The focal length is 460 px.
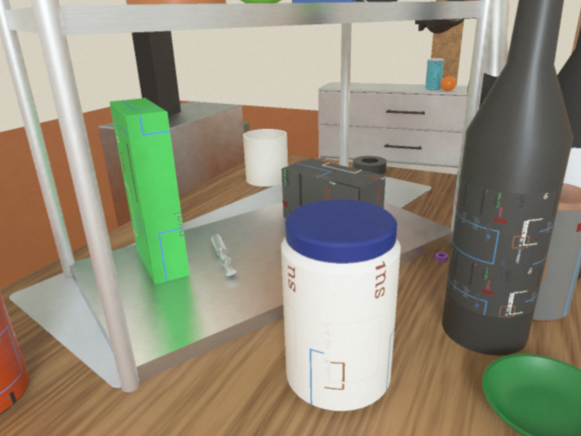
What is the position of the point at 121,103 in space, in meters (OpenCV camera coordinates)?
(-0.172, -0.117, 0.478)

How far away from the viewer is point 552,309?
42.7cm

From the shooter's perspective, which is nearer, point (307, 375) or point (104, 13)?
point (104, 13)

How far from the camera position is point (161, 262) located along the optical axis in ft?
1.588

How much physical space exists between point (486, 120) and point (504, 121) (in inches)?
0.58

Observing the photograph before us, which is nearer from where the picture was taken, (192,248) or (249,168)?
(192,248)

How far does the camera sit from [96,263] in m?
0.325

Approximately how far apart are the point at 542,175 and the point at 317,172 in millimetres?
300

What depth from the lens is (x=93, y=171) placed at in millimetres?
305

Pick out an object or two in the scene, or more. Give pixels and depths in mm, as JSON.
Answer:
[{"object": "box", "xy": [151, 186], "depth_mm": 451}, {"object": "jar", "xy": [340, 302], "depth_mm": 303}]

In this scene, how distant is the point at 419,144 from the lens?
1.973 metres

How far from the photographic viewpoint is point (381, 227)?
31.0cm

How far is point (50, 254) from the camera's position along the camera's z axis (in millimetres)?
2297

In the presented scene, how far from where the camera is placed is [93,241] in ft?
1.045

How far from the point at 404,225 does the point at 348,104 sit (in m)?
0.211

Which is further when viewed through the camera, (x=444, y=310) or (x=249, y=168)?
(x=249, y=168)

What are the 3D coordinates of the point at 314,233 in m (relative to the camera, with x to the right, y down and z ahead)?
(0.016, 0.010, 0.305)

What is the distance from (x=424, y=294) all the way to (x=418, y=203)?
0.256 meters
